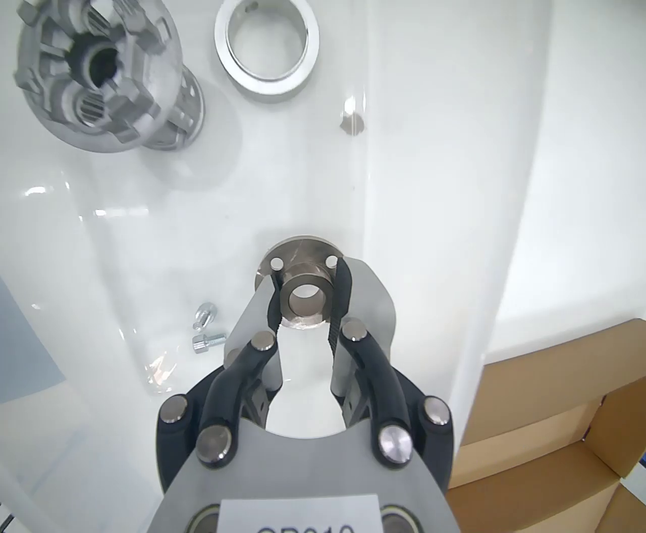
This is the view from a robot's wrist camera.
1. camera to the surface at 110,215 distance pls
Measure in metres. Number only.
0.139
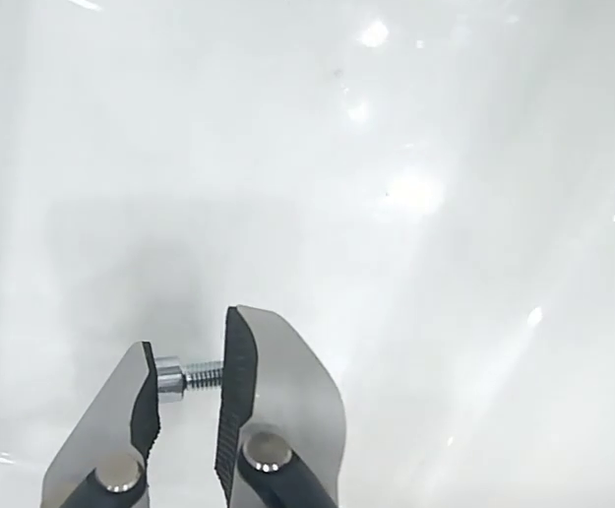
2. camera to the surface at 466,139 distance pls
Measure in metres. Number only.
0.136
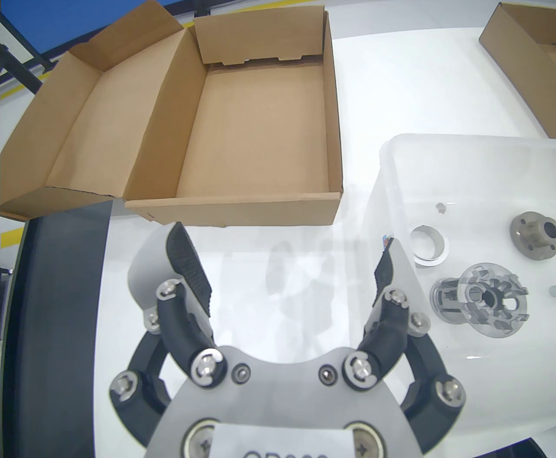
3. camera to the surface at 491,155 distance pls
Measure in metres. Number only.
0.164
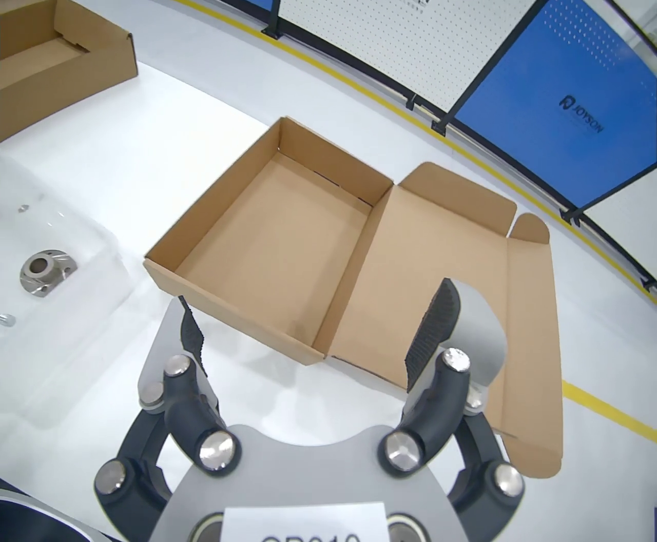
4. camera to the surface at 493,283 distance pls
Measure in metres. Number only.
0.334
